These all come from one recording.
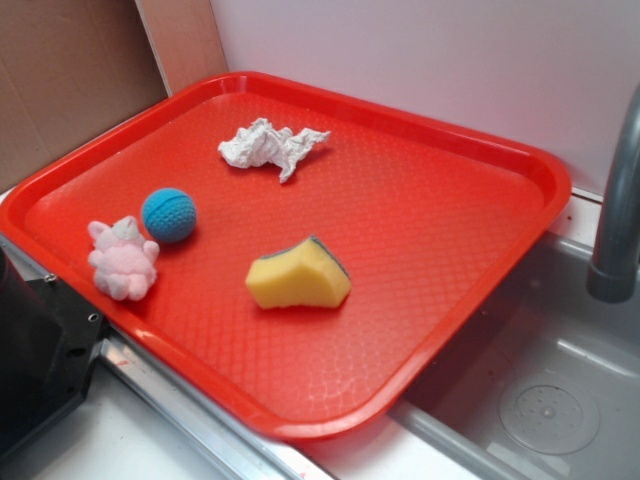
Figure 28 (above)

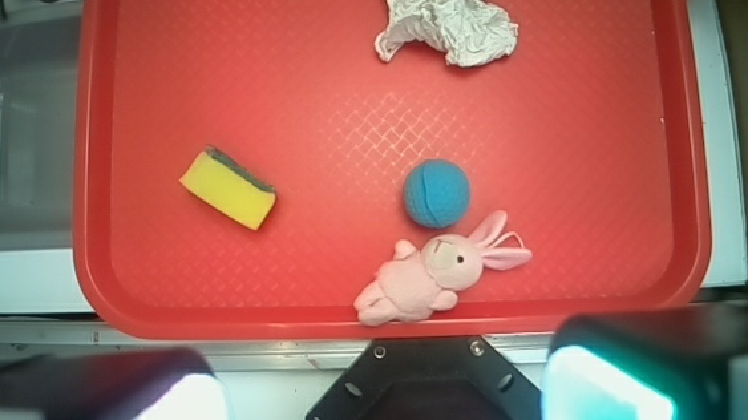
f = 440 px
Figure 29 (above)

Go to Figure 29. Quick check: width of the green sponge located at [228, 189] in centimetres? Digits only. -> 3.0
